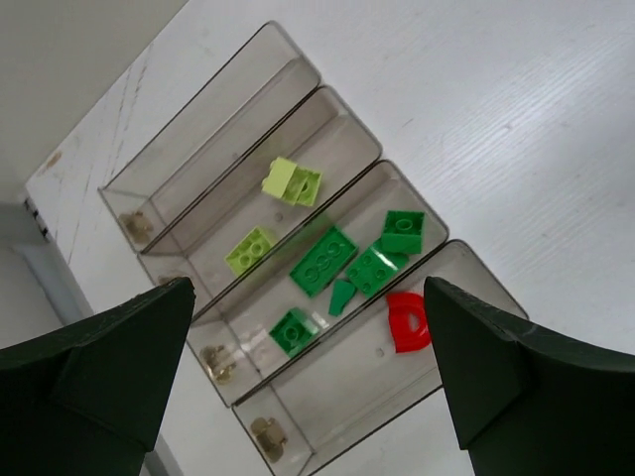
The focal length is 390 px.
1. What does the green brick @ (329, 255) measure lengthwise in centimeters?
6
2. Work out how far the tray @ (308, 397) is from the camera's viewpoint. Give it in centimeters.
36
3. Can you measure the tray @ (308, 397) to the green brick @ (329, 255) in centimeters?
14
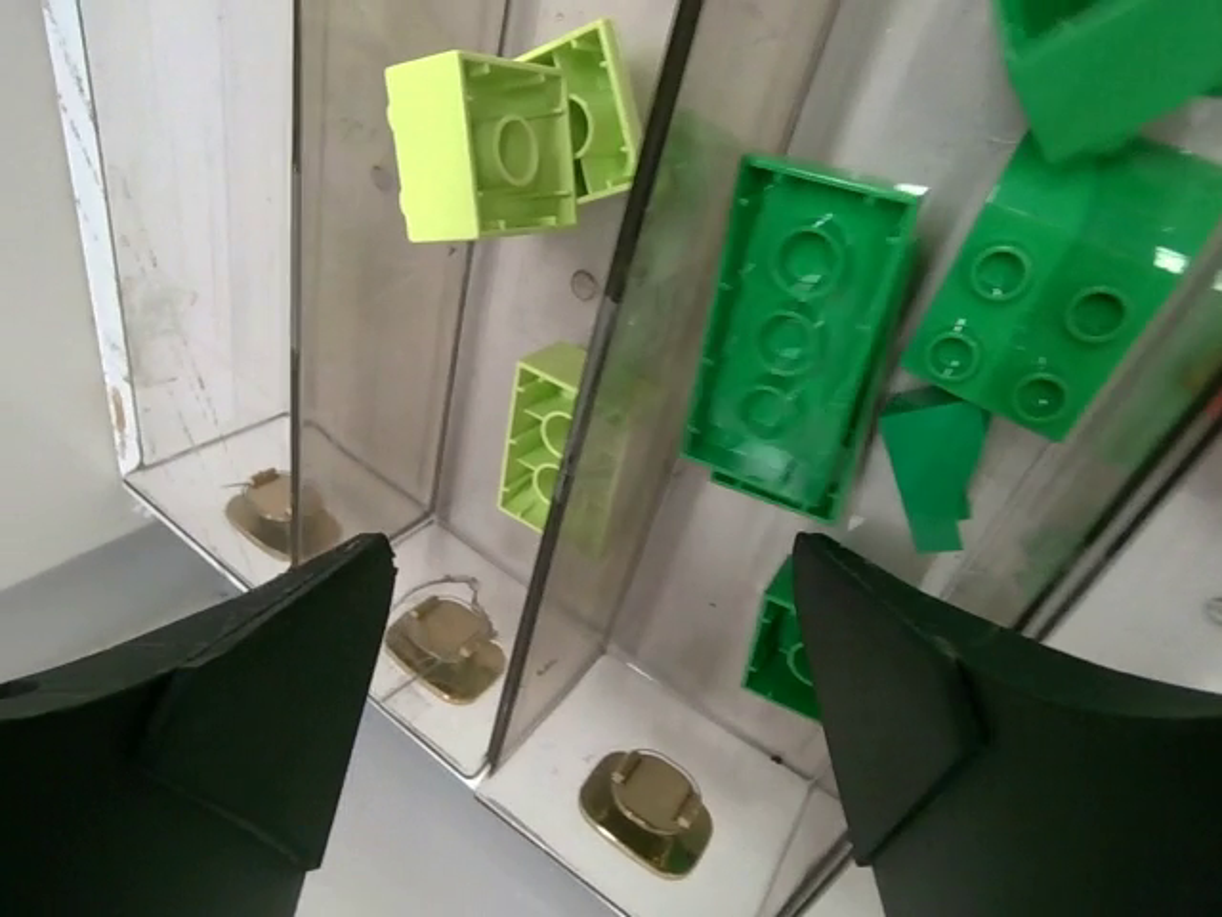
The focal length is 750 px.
4. Work out how far the green brick @ (816, 256) is from the camera's viewpoint. Give it in centimeters.
14
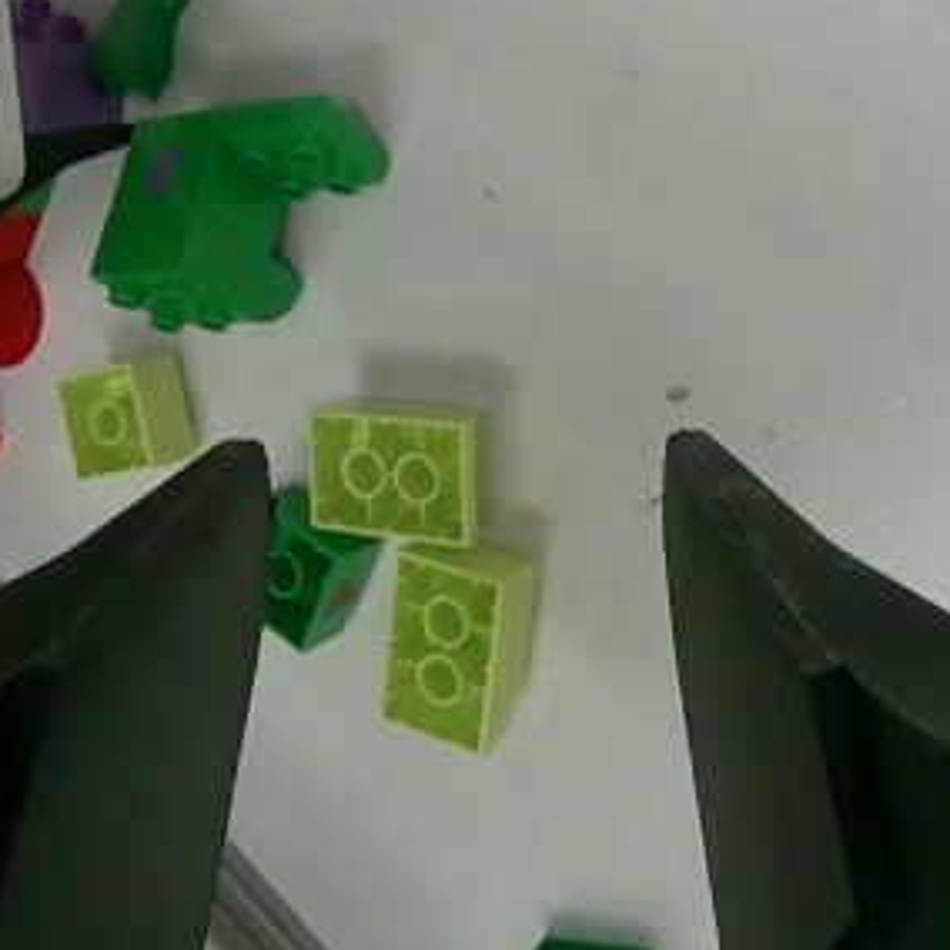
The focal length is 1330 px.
5. Work out how far the small green brick @ (128, 416) is from the camera's viewpoint. Give it in centimeters.
38
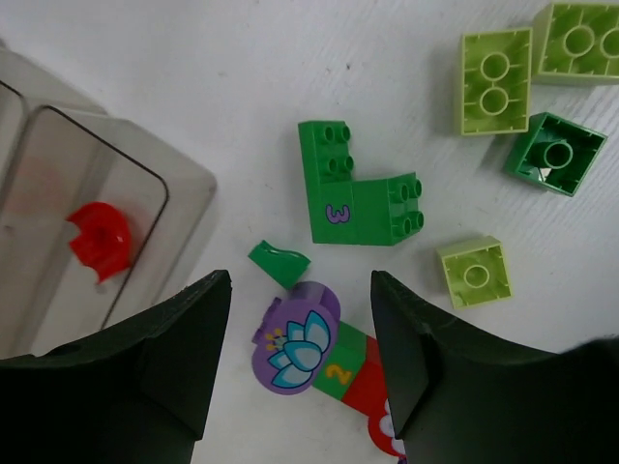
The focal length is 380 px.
6. Work out how far the lime two-stud brick @ (493, 84) is from the camera's viewpoint. Give it in centimeters.
18
